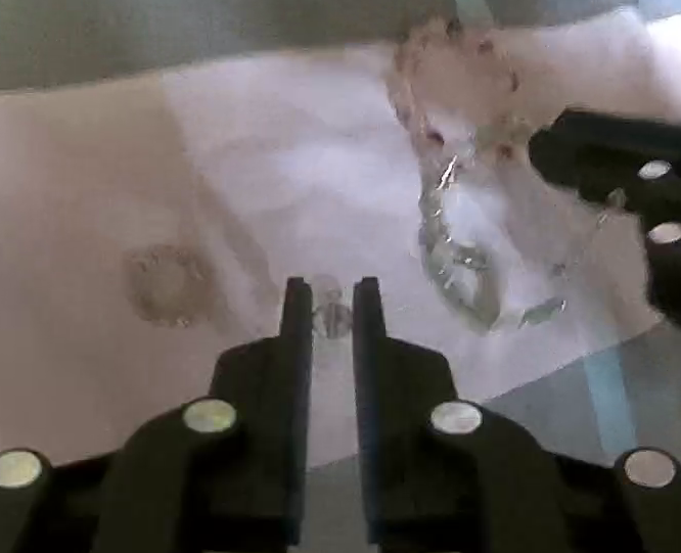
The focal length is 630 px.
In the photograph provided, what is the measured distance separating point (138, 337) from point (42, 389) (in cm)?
3.2

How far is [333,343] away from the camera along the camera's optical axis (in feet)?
0.63

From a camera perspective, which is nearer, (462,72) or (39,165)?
(39,165)

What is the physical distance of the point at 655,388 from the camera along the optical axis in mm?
233

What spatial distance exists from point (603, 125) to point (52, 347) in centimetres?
16.8

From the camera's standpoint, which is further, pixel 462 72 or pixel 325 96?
pixel 462 72

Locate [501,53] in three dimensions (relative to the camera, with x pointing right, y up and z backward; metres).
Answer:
(0.064, 0.086, -0.231)

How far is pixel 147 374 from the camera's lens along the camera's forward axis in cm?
17.2

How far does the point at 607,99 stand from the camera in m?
0.25

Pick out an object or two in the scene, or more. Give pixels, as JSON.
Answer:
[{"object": "small clear bead ring", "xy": [166, 287]}, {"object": "pink bead bracelet", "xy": [457, 81]}, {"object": "pale green bead chain", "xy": [462, 265]}]

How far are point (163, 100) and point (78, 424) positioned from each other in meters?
0.10

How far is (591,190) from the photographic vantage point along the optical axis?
0.543 feet

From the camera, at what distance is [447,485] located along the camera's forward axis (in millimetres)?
74

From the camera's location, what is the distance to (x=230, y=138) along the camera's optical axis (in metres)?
0.19

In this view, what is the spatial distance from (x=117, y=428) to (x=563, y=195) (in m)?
0.18

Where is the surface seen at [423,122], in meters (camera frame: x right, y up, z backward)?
(0.029, 0.053, -0.214)

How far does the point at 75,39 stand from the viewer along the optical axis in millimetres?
176

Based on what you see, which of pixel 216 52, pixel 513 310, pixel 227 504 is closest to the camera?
pixel 227 504
